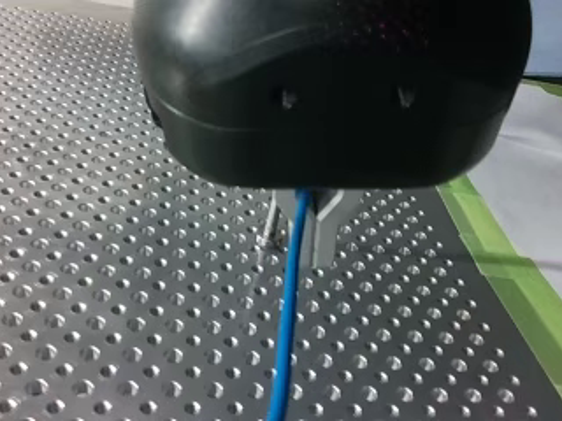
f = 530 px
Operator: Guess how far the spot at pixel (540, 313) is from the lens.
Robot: about 35.7 cm
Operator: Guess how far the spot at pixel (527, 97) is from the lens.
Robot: about 75.5 cm
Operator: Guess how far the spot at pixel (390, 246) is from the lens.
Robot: about 38.2 cm
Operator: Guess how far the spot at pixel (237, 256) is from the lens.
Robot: about 34.2 cm
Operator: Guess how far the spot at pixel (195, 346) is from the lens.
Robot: about 27.5 cm
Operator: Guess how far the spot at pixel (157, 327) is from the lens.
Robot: about 28.0 cm
